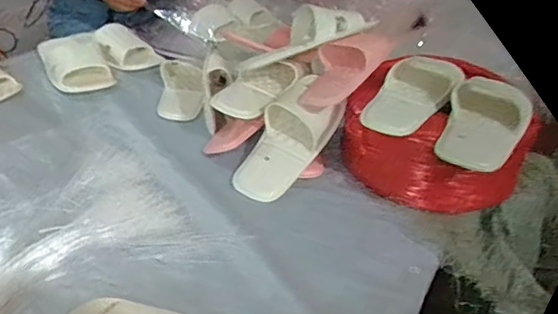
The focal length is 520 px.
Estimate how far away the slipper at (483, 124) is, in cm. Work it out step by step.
Edges: (499, 81), (471, 170)
Actual size parallel to the image plane: about 13.3 cm
Size in the image = sqrt((499 - 471)^2 + (170 - 81)^2) = 93 px
Distance from the camera = focal length * actual size / size in the image = 520 * 13.3 / 93 = 74.4 cm
